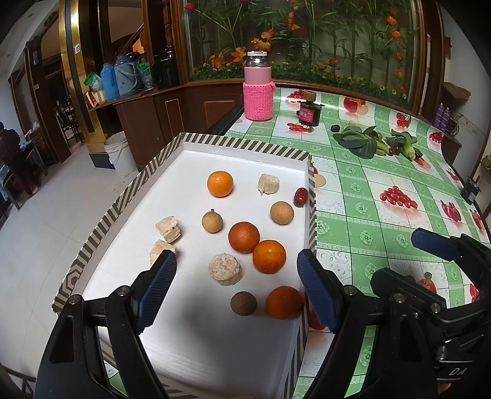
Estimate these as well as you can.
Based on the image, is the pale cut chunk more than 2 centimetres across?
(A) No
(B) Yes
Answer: (B)
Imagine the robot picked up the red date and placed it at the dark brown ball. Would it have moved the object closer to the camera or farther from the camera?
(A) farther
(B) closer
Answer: (B)
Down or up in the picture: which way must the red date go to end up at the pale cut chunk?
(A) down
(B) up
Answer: (A)
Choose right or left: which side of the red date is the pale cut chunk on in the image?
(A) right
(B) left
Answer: (B)
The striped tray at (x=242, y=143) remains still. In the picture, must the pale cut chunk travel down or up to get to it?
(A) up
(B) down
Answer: (A)
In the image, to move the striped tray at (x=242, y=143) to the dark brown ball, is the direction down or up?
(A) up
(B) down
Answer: (B)
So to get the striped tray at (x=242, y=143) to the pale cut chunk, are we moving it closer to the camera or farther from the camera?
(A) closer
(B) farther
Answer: (A)
